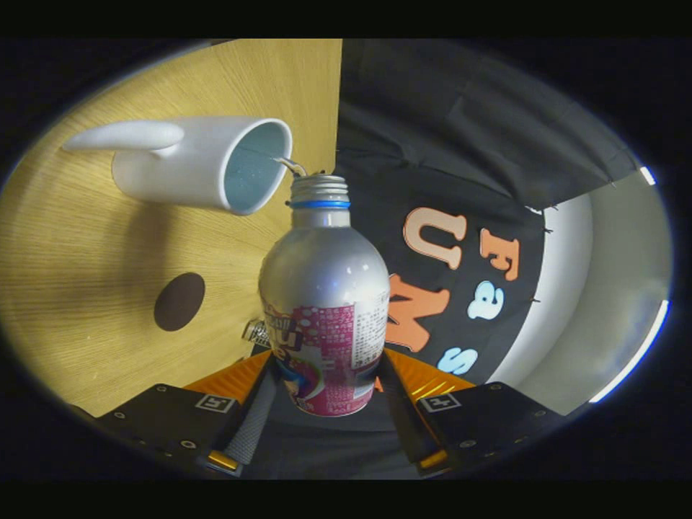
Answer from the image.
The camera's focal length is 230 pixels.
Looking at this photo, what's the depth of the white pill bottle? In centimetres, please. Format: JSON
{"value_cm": null}
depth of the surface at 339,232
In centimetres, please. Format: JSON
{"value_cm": 10.6}
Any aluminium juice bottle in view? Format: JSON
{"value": true}
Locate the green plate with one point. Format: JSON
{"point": null}
